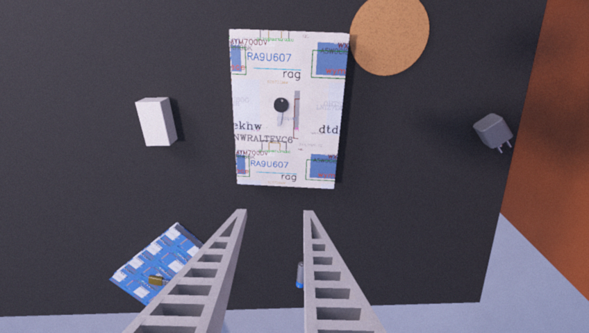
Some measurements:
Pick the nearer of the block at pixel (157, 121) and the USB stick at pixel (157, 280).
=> The block sits closer.
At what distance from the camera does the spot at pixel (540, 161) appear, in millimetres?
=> Roughly 651 mm from the viewpoint.
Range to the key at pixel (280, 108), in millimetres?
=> 390 mm.
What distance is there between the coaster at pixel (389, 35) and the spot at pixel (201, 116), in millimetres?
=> Approximately 271 mm.
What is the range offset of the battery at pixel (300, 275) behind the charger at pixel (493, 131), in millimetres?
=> 142 mm, approximately.
